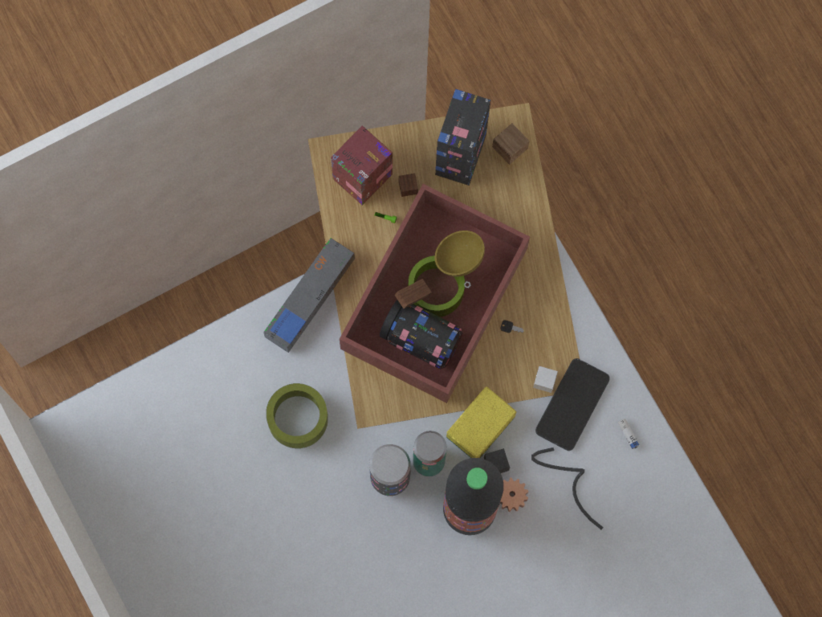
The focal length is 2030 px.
Which is at less depth: the point at (632, 346) or the can at (390, 470)? Reply in plain English. -> Of the two, the point at (632, 346) and the can at (390, 470), the one nearest the camera is the can at (390, 470).
From where this photo was taken, how far away is the key at (510, 327) (m)? Reply in plain English. -> As far as I can tell, the key at (510, 327) is 3.41 metres from the camera.
How far away does the point at (486, 518) sit from the point where this was shot (m)? Reply in plain English. -> Along the camera's viewing axis, the point at (486, 518) is 3.18 metres out.
